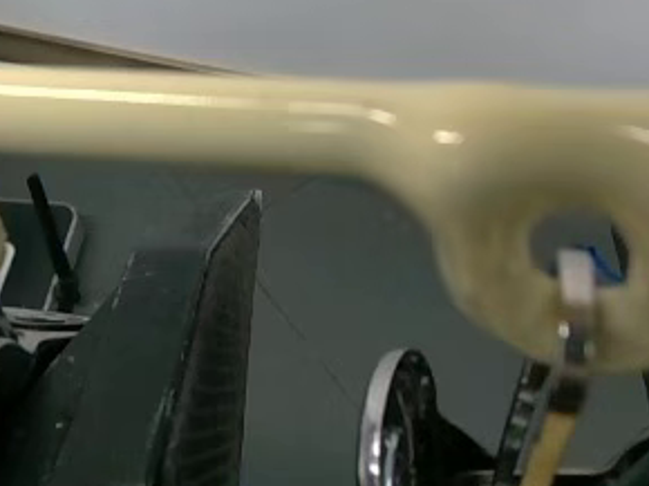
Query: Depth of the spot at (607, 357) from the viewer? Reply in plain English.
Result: 7.3 cm.
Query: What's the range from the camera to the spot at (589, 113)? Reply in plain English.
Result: About 6.3 cm from the camera.
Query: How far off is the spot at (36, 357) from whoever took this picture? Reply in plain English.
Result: It's about 7.4 cm away.
